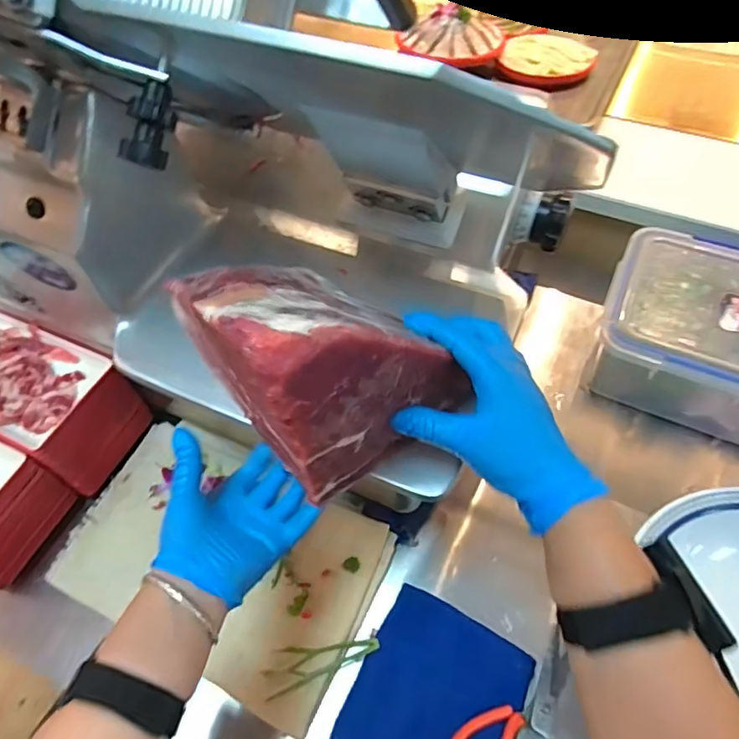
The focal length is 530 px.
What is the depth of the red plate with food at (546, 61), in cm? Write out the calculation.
Edge pixels: (501, 52), (591, 71)
Physical span ≈ 16.2 cm
Apparent span = √((591 − 501)² + (71 − 52)²) = 92 px
Depth = focal length × physical span ÷ apparent span = 530 × 16.2 ÷ 92 = 93.3 cm
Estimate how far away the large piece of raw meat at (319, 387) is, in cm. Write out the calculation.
Edge pixels: (171, 279), (334, 496)
Physical span ≈ 18.6 cm
Apparent span = √((334 − 171)² + (496 − 279)²) = 271 px
Depth = focal length × physical span ÷ apparent span = 530 × 18.6 ÷ 271 = 36.4 cm
